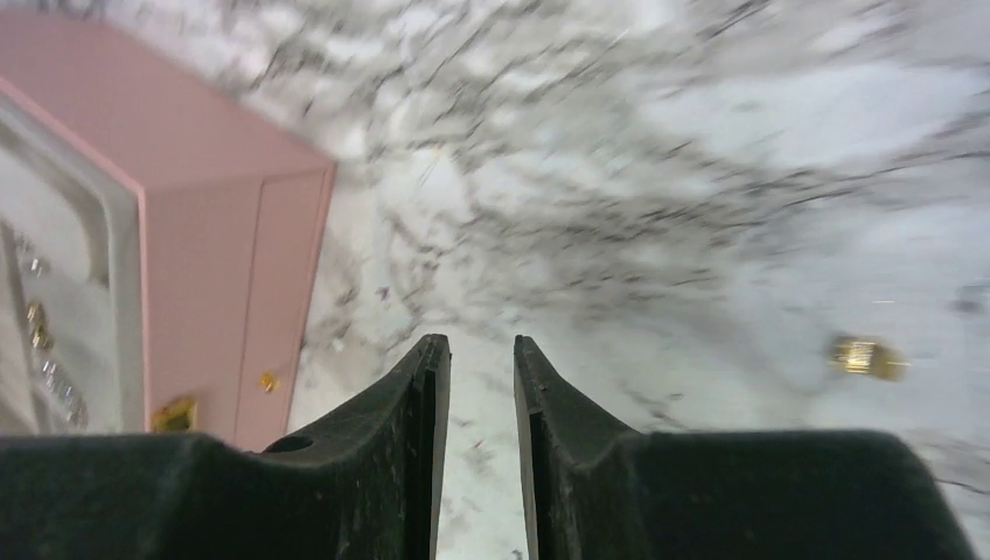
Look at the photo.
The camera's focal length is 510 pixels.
[request] Consider the gold stud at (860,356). Is the pink box at (228,183) to its right or its left in the image?
(A) left
(B) right
[reply] (A)
[request] Which direction on screen, down or up, brings the gold stud to the pink box at (228,183)?
(A) up
(B) down
[reply] (A)
[request] Would the gripper's fingertips pass the pink box at (228,183) on a forward move of 7 cm?
(A) No
(B) Yes
[reply] (B)
